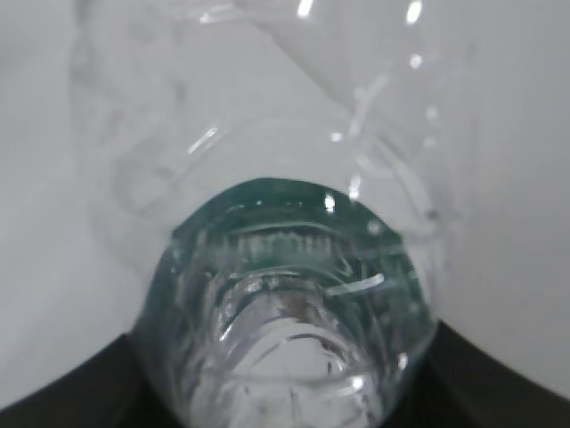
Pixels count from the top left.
Comparing point <482, 65> with point <488, 321>, the object at greater depth is point <482, 65>.
Point <46, 90> sits 12.4 inches from the camera.
Point <484, 282> has a depth from the camera of 11.0 inches.
Relative to the camera, point <542, 81> sits at a depth of 12.0 inches.
distance from point <46, 90> to point <482, 290> is roughly 12.9 inches
The camera's distance to point <482, 290> comes out to 11.0 inches.
From the lens, point <537, 154> is about 11.6 inches away.
